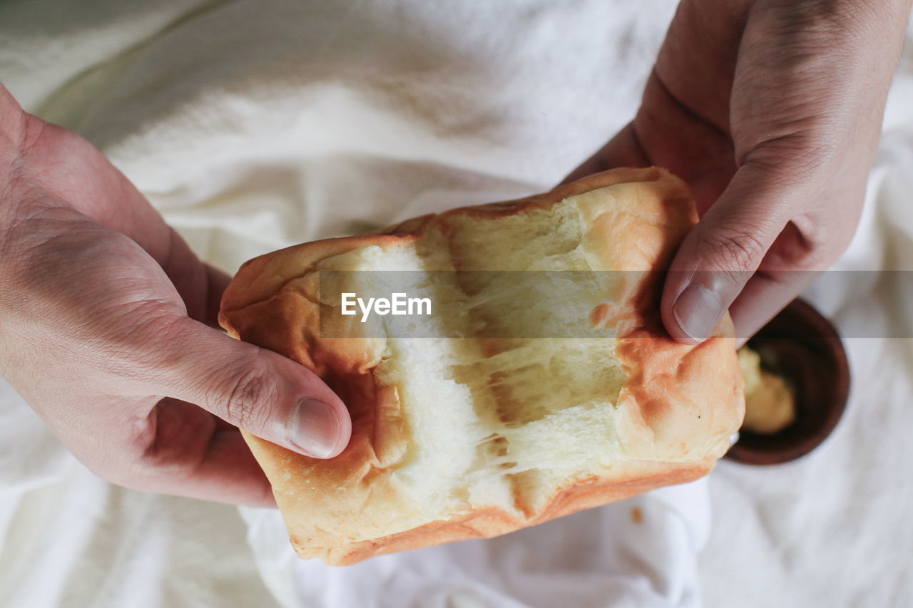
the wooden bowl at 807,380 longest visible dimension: 6.3 centimetres
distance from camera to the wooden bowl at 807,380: 34.1 centimetres
